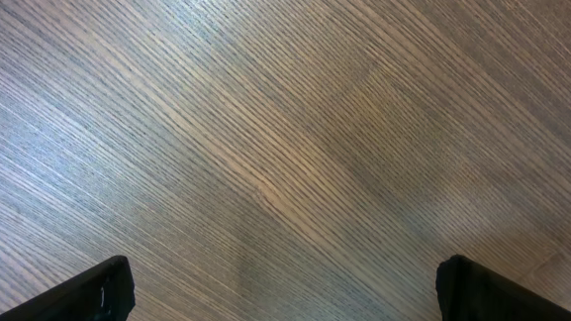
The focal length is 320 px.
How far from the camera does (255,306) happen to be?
20.5 centimetres

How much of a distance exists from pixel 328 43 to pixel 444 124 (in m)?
0.078

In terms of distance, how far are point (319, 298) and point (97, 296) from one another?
0.151 metres

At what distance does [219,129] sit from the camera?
0.177 meters

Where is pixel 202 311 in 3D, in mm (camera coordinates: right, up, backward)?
(-53, -97, -207)

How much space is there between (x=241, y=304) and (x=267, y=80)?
0.458ft

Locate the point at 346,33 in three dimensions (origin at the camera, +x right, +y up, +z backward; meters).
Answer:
(0.032, 0.065, -0.164)

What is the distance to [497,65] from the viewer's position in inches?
6.56

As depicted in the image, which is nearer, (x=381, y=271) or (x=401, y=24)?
(x=401, y=24)

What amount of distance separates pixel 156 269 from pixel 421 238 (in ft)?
0.534

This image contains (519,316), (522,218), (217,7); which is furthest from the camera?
(522,218)

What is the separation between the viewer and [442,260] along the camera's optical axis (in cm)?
19.5

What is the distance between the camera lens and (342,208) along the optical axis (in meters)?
0.188

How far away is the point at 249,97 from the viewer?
0.567 ft

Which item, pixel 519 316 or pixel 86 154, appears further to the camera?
pixel 86 154

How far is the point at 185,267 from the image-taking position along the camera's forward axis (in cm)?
19.9

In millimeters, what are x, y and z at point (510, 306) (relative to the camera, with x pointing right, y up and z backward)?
(48, -31, -67)

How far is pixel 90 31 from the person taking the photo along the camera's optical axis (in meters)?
0.166

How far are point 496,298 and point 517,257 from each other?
0.518ft

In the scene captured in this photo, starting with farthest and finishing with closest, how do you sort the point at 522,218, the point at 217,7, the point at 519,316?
the point at 522,218, the point at 217,7, the point at 519,316

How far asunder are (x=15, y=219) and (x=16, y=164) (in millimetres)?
34

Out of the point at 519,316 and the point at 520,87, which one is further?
the point at 520,87

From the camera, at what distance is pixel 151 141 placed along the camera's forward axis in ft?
0.589
